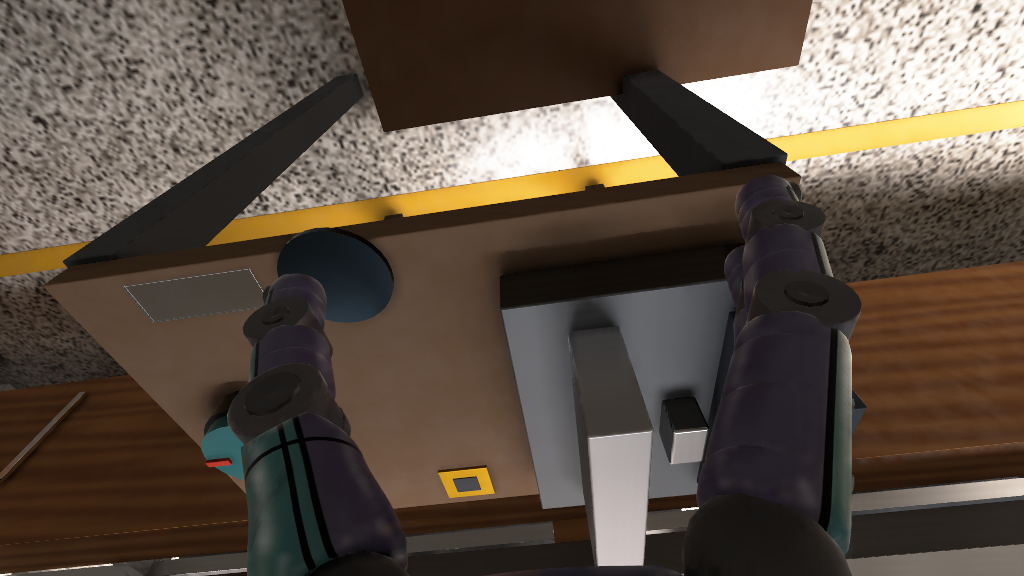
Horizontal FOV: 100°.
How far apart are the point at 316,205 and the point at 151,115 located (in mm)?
410

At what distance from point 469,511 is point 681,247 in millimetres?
715

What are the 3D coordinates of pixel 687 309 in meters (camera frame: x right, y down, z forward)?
(0.132, 0.016, 0.328)

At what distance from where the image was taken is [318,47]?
977 mm

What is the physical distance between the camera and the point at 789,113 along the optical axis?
1.09 m

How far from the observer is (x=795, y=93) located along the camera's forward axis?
41.69 inches

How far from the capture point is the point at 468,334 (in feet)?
1.30

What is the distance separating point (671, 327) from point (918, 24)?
1.19 m

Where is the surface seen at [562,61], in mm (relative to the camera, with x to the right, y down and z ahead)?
(69, -312, 600)

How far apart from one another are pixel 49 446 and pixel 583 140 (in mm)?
1537

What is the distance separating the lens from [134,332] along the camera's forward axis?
38.7 centimetres

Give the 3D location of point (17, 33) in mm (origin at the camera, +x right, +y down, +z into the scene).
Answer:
(-1074, -553, 948)

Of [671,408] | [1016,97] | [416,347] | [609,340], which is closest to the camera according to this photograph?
[609,340]

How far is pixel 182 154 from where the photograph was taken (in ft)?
3.65

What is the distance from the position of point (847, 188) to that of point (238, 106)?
1.60m

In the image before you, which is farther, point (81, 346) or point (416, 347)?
point (81, 346)

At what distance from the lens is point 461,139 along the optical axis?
1106 millimetres

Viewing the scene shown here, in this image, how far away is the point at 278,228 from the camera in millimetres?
1236

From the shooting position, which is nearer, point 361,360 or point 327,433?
point 327,433

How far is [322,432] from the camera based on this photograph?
0.06 metres

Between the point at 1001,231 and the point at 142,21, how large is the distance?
232.5 centimetres

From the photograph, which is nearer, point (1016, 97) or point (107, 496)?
point (107, 496)

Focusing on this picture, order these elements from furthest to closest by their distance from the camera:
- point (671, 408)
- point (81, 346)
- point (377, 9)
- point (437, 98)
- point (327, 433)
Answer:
point (81, 346), point (437, 98), point (377, 9), point (671, 408), point (327, 433)
